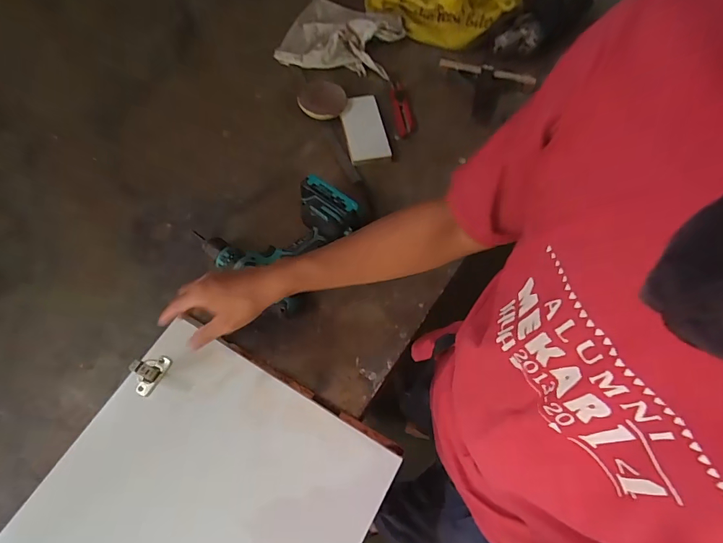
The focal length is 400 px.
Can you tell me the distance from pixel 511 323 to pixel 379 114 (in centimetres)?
60.7

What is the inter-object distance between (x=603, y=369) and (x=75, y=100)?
38.20 inches

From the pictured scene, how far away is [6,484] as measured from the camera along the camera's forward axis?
487mm

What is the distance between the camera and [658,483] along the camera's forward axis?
0.246m

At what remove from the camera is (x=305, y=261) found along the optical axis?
1.529 ft

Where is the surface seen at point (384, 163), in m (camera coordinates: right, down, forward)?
(0.041, -0.203, 0.781)

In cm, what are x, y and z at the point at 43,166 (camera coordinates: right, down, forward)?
(-58.3, -19.1, 71.0)

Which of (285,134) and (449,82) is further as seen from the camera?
(449,82)

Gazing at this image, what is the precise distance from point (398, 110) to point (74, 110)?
64.0cm

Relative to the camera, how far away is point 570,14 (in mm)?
919

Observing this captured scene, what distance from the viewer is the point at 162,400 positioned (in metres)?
0.542

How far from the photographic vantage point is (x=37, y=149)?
28.69 inches

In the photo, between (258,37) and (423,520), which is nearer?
(423,520)

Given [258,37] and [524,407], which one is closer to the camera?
[524,407]

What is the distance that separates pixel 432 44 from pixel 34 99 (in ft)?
2.728

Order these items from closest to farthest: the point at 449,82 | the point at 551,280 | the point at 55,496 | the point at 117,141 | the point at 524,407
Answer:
1. the point at 551,280
2. the point at 524,407
3. the point at 55,496
4. the point at 117,141
5. the point at 449,82

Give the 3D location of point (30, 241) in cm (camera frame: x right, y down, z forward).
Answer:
(-54.3, -4.8, 62.8)

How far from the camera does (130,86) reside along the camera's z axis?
81.2 cm

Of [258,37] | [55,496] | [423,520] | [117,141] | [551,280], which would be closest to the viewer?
[551,280]

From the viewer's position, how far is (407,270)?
499 millimetres

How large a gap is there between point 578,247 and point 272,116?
26.48 inches

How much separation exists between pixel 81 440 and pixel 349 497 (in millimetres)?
367

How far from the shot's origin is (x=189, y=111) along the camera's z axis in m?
0.770
